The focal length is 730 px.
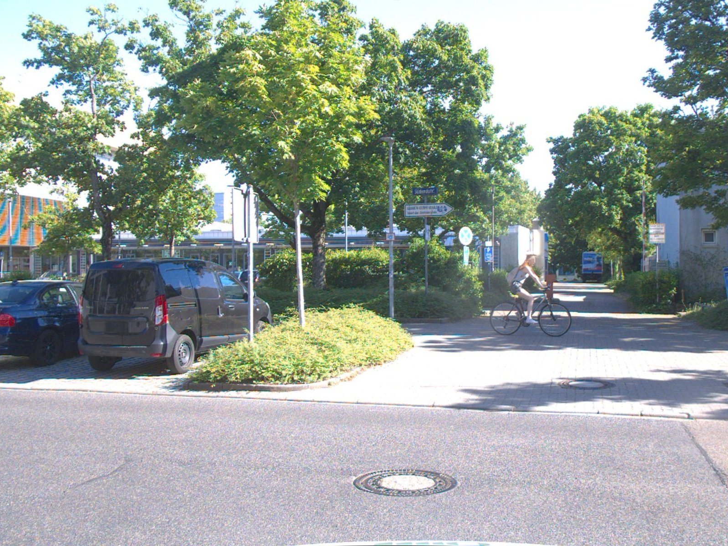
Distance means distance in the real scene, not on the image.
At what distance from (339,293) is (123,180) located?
8077mm

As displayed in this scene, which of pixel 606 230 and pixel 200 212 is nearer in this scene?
pixel 200 212

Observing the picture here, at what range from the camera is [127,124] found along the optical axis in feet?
79.4

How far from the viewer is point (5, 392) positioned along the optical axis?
10.7 metres

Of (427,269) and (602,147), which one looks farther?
(602,147)

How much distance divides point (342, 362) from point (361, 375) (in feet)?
1.17

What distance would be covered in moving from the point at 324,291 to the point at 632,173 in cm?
3132

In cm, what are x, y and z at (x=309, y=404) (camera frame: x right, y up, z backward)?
(-69, -159, -939)

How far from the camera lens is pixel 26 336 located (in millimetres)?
12773

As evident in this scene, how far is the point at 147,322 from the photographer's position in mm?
11625

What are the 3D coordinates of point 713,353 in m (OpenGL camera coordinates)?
(6.22, -1.37, -12.87)

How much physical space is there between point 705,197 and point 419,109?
404 inches

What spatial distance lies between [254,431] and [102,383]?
4.78 metres

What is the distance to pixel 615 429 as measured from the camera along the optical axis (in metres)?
7.66

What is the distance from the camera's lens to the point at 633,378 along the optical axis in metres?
10.5

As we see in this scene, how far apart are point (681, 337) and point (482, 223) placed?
71.7 feet

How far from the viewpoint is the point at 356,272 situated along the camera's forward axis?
23.4 m

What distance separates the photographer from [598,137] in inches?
1896

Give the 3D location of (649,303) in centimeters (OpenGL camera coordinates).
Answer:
(1040, -105, -2635)

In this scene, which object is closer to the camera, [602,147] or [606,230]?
[602,147]

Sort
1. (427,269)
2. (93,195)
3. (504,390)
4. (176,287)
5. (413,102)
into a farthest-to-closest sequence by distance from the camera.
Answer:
(93,195)
(427,269)
(413,102)
(176,287)
(504,390)

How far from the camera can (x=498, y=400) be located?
934 centimetres

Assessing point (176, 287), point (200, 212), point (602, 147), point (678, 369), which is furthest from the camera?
point (602, 147)
